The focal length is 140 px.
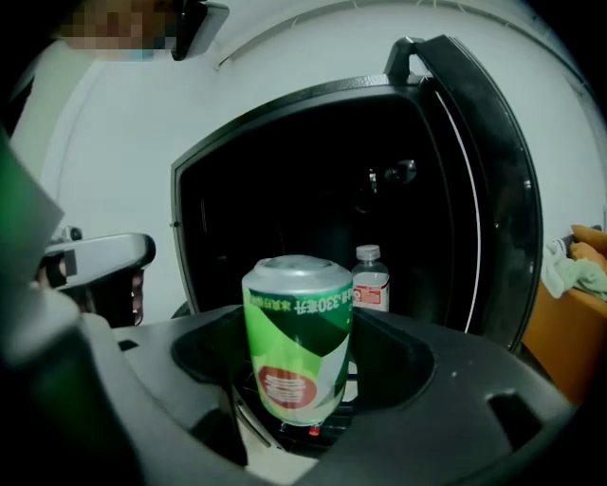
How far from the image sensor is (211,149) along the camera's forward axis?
0.149m

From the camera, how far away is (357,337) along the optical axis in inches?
2.69

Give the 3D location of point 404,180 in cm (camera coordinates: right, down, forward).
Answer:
(11.0, -6.3, 12.8)

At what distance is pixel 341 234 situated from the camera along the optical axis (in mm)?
402

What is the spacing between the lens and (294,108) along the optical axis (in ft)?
0.374

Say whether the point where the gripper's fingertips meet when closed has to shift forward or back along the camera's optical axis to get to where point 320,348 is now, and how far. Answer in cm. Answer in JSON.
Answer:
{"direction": "back", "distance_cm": 4.9}

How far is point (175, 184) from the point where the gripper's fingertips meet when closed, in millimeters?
253

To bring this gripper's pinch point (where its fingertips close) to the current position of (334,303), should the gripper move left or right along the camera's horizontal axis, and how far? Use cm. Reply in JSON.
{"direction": "right", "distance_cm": 2.2}

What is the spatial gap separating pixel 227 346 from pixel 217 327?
0.014 metres

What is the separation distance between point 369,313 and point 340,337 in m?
0.020

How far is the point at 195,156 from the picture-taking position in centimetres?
15.9

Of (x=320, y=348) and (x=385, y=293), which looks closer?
(x=320, y=348)

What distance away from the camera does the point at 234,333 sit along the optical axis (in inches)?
2.57

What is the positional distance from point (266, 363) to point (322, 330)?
0.035m

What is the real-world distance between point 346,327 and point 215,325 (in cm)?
6.4

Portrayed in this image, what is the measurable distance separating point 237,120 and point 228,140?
0.027m

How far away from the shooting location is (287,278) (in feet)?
0.208

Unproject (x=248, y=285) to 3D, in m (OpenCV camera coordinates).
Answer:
(-0.026, 0.022, 0.065)

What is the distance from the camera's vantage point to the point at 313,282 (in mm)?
62

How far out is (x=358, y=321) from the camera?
0.223 feet

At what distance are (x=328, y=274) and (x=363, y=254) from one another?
175 mm

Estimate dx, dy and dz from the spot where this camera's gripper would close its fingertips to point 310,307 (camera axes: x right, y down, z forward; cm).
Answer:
(1.1, -2.5, -4.9)

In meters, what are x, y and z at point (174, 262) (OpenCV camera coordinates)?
(-0.668, 0.120, 0.598)

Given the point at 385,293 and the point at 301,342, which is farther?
the point at 385,293
